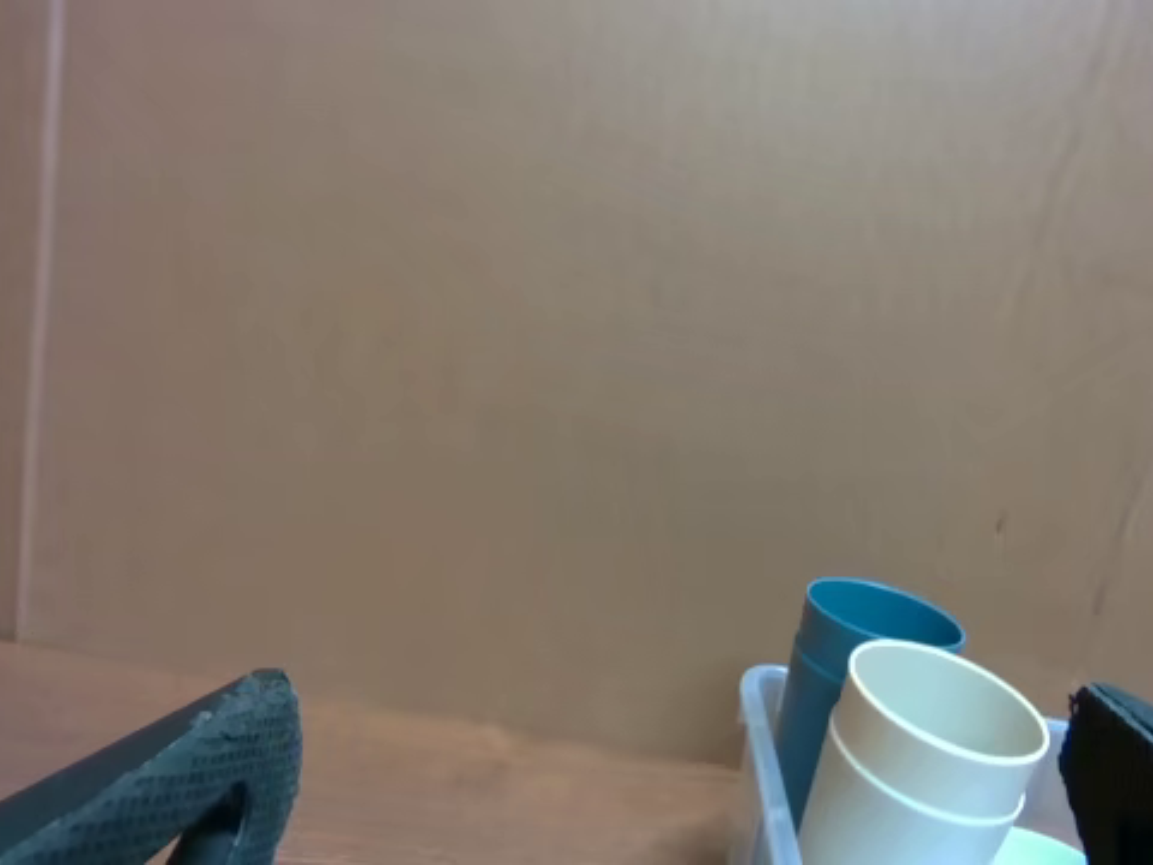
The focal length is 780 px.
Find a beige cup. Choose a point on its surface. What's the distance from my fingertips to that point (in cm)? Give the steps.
Where the fingertips would meet: at (682, 711), depth ≈ 9.5 cm
Beige cup: at (918, 695), depth ≈ 38.6 cm
Ahead = object depth - fingertip depth = 38.6 - 9.5 = 29.1 cm
Right of the fingertips ≈ 11.4 cm
Down from the fingertips ≈ 9.5 cm
Straight-line distance = √(ahead² + right² + down²) = √(29.1² + 11.4² + 9.5²) = 32.7 cm
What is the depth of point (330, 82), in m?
0.517
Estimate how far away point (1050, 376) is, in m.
0.583
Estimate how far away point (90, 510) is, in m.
0.569
